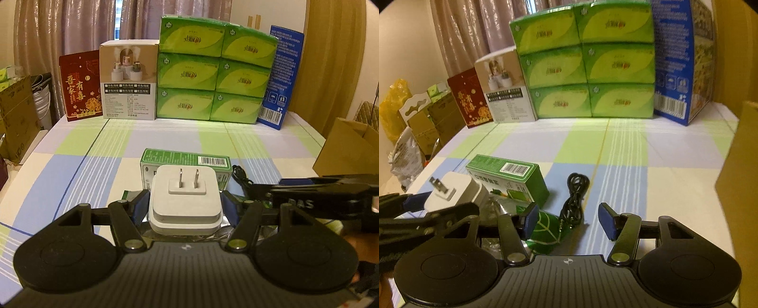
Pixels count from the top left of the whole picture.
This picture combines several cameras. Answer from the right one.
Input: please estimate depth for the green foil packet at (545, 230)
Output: 16.8 centimetres
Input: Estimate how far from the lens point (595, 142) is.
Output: 30.9 centimetres
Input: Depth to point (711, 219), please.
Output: 15.6 centimetres
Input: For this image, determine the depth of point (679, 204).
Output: 18.5 centimetres
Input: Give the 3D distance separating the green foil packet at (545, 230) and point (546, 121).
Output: 29.0 centimetres
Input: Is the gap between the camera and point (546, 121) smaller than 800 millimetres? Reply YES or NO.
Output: YES
